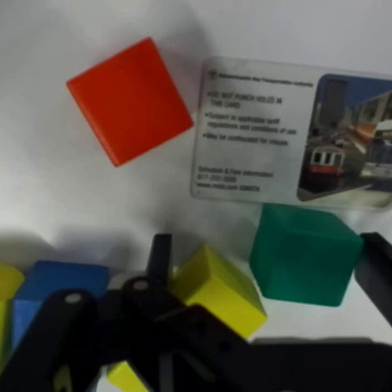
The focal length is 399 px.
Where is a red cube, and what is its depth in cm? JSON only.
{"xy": [130, 103], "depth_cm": 11.8}
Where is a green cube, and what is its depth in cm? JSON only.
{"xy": [306, 255], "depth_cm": 14.0}
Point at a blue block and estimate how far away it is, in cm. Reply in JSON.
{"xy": [59, 277], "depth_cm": 15.4}
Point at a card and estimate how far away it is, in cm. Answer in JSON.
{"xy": [303, 133], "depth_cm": 15.4}
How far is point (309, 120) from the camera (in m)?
0.152
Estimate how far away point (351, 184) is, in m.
0.162
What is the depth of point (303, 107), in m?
0.150
